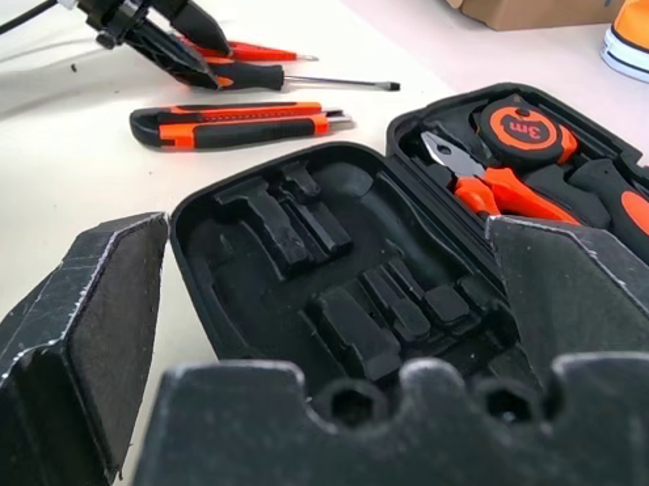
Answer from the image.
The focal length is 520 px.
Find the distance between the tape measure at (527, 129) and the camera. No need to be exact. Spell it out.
Three hundred fifty millimetres.
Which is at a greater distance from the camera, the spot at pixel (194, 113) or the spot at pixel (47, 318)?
The spot at pixel (194, 113).
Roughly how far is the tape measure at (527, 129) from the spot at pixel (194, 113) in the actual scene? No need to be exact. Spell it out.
Two hundred twenty-three millimetres.
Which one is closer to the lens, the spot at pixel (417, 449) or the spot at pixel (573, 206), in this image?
The spot at pixel (417, 449).
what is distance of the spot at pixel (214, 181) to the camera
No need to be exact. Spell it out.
Three hundred nineteen millimetres.
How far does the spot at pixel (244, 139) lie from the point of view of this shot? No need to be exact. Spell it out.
Three hundred thirty-seven millimetres.
